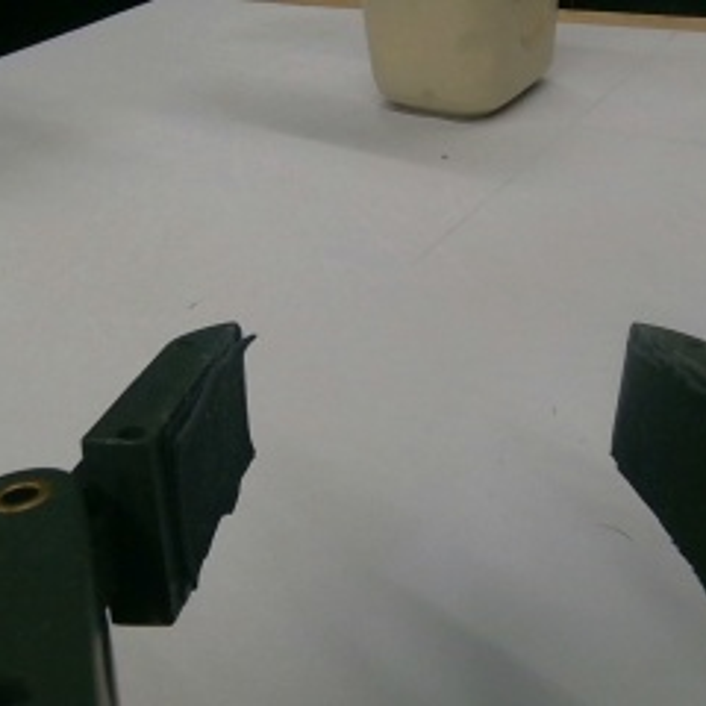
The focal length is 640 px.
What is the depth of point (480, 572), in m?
0.141
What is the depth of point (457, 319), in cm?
20.7
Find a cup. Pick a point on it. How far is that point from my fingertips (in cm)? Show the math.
Where the fingertips would meet: at (431, 390), depth ≈ 11.2 cm
Cup: at (463, 54), depth ≈ 29.7 cm
Ahead = object depth - fingertip depth = 29.7 - 11.2 = 18.5 cm
Right of the fingertips ≈ 2.9 cm
Down from the fingertips ≈ -14.6 cm
Straight-line distance = √(ahead² + right² + down²) = √(18.5² + 2.9² + (-14.6)²) = 23.7 cm
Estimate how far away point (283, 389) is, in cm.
19.3
